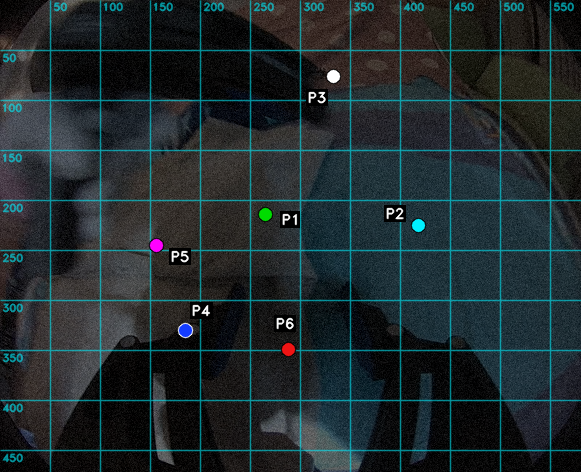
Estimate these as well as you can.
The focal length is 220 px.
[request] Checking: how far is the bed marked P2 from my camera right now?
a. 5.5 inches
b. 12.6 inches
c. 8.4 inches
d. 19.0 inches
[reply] a
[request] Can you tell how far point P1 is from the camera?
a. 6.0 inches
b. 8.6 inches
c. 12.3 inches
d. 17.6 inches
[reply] a
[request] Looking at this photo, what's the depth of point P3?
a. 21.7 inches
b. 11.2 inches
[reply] a
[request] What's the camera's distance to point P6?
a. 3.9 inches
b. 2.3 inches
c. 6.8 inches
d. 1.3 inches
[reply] a
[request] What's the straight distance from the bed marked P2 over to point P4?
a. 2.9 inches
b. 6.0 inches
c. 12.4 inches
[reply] b
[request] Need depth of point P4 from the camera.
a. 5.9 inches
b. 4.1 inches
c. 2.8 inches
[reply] c
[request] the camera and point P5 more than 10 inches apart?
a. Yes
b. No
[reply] b
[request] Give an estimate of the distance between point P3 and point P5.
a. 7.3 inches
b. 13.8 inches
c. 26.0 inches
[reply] c
